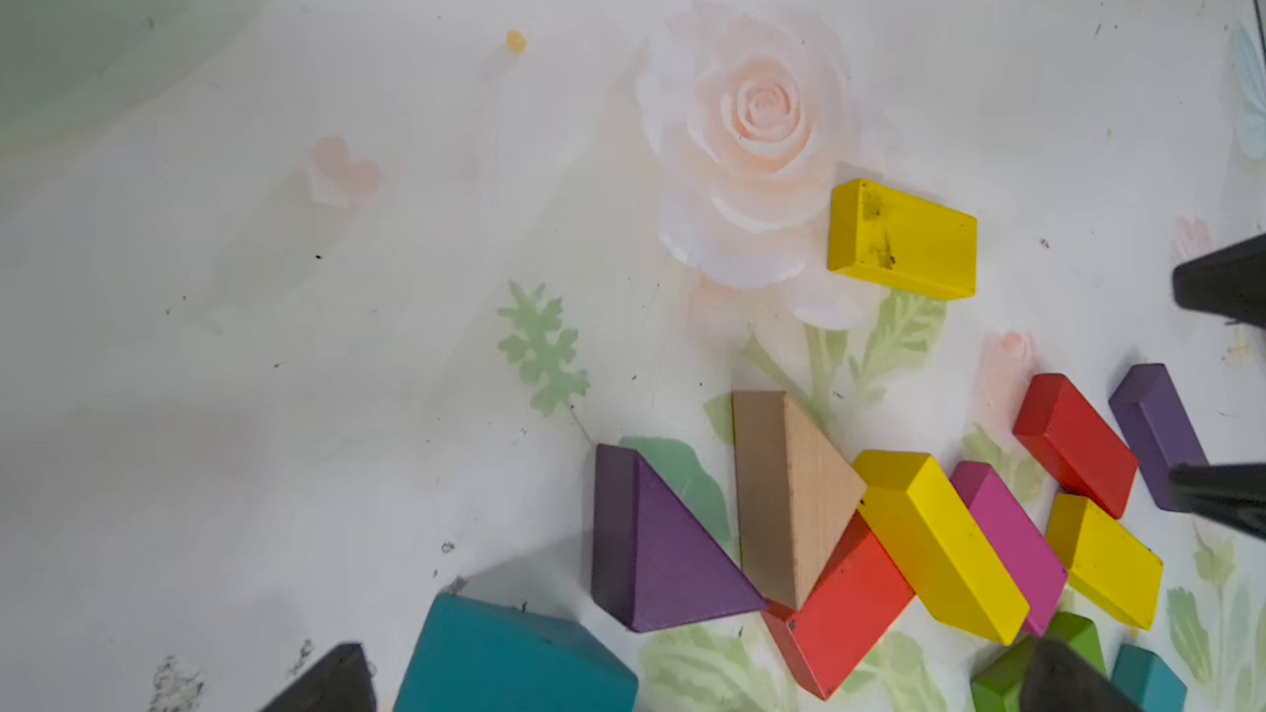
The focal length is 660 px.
In the real world, how wide is the tan triangle at (801, 489)?
1.5in
What's the z-distance of the purple triangle at (670, 580) from the camera?
6.6in
Would the yellow brick at (900, 239) go between two walls 0.7in apart?
nope
How much distance separates the camera from the tan triangle at (801, 489)?
7.5in
Camera-to-yellow brick at (900, 239) range?
9.4in
Along the viewing direction, how far away is the teal block at (519, 694)?
6.1in
